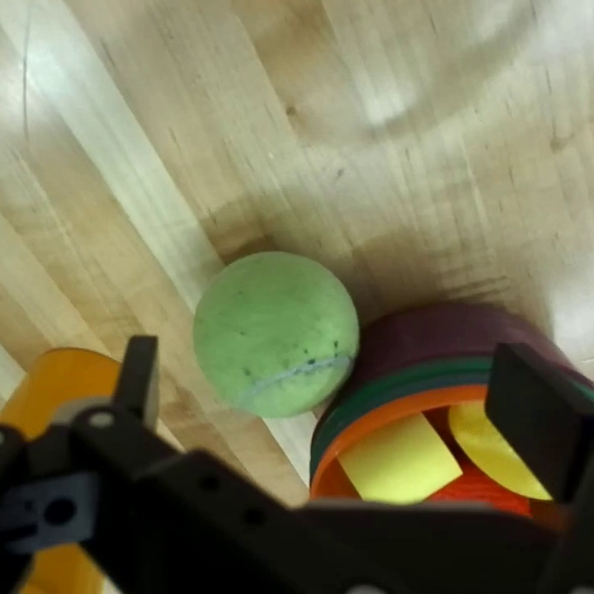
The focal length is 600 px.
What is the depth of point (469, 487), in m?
0.250
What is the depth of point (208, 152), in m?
0.232
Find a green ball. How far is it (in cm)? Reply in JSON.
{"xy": [276, 320], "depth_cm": 21.5}
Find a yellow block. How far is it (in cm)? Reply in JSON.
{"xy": [401, 464], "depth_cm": 22.9}
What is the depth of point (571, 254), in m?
0.232
